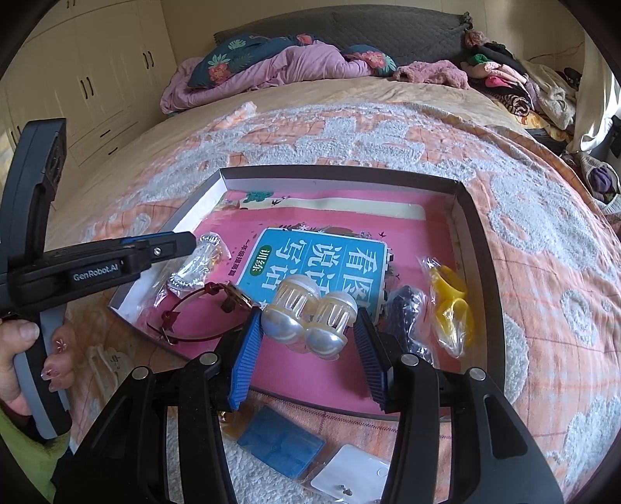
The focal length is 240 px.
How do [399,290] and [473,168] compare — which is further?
[473,168]

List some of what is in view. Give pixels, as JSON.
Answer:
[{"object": "clear bag", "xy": [452, 310]}, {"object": "peach-and-white tufted bedspread", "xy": [543, 271]}, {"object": "white earring card", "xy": [349, 473]}]

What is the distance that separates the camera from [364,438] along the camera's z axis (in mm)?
114

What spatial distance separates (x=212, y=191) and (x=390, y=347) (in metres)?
0.287

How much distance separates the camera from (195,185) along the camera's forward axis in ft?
1.145

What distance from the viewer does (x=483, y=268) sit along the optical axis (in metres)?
0.151

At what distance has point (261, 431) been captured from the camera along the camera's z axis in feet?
0.348

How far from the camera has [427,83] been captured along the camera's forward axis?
86.1 centimetres

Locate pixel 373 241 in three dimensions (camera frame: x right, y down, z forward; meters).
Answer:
(0.061, -0.012, 0.215)

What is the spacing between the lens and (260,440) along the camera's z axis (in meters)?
0.103

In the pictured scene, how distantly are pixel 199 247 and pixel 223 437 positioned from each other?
166mm

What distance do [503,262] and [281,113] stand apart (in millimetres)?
641

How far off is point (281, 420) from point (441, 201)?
0.838 feet

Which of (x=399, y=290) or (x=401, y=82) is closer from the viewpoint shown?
(x=399, y=290)

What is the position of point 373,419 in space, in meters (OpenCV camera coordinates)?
(0.041, 0.105, 0.121)

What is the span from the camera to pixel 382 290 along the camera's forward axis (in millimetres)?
183

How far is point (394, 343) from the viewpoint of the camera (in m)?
0.086
